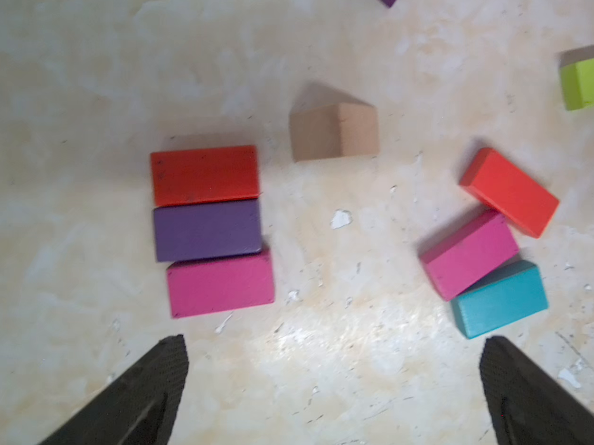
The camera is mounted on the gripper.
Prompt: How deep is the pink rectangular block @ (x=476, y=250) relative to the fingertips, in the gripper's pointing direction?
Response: Looks like 104 mm.

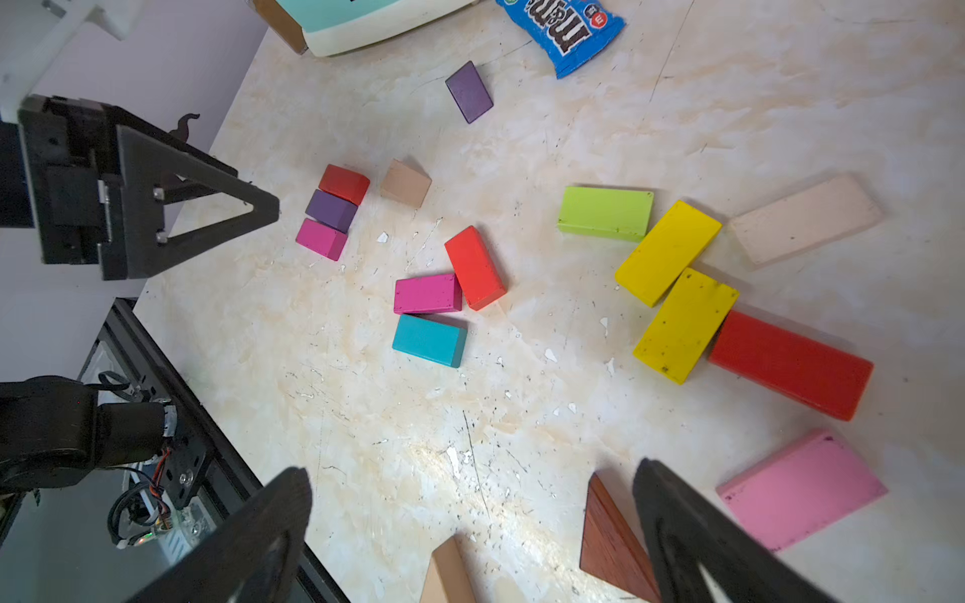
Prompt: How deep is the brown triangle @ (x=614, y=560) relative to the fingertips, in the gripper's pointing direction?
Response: Looks like 38 mm.

